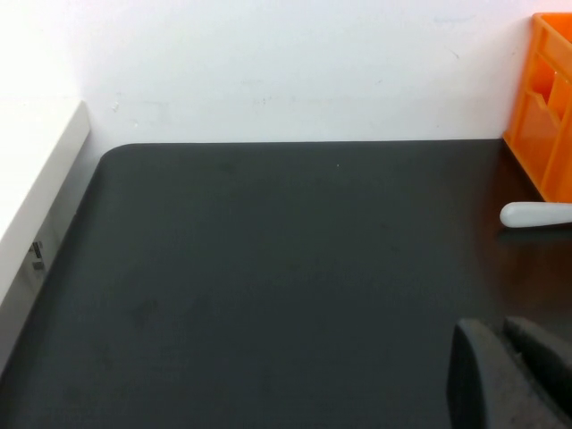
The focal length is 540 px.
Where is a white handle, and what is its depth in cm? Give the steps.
Position in the image: (517, 214)
Edge pixels: (535, 202), (535, 225)
Span in pixels = 225 - 202 = 23 px
Physical span ≈ 1.9 cm
Depth = focal length * physical span / span in pixels = 540 * 1.9 / 23 = 44.6 cm
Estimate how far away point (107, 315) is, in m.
0.380
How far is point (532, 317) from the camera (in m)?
0.376
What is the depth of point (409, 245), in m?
0.435
